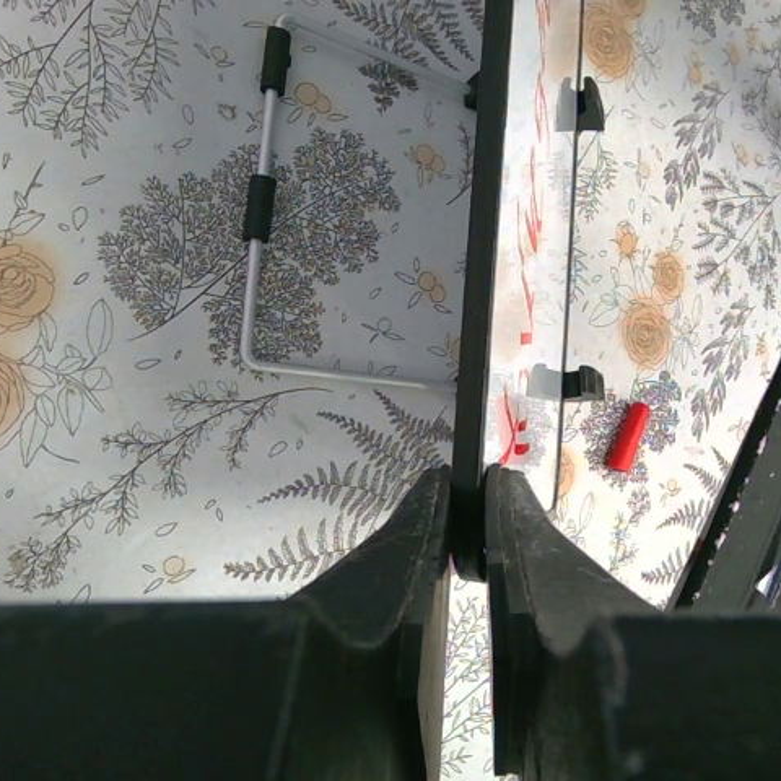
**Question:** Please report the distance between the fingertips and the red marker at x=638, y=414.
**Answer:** Straight-line range from the fingertips to the red marker at x=638, y=414: 259 millimetres.

